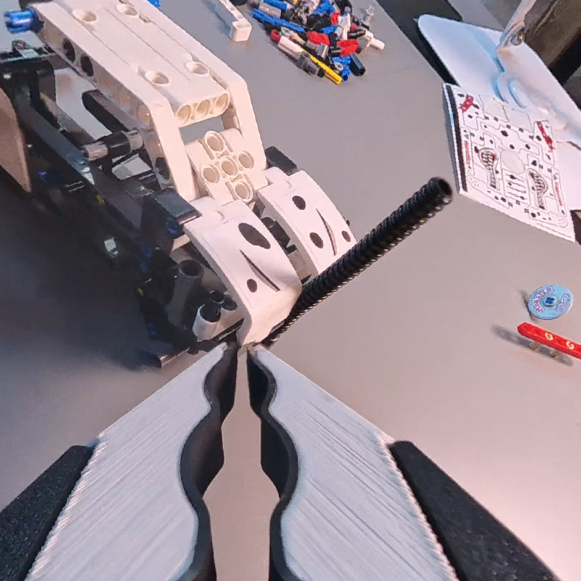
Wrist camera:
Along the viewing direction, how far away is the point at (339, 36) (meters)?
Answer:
That's 0.415 m.
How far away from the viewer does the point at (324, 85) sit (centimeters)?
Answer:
It's about 38.3 cm away.
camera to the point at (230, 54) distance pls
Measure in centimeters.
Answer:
Estimated at 35.4 cm.
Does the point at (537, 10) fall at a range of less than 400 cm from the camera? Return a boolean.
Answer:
True
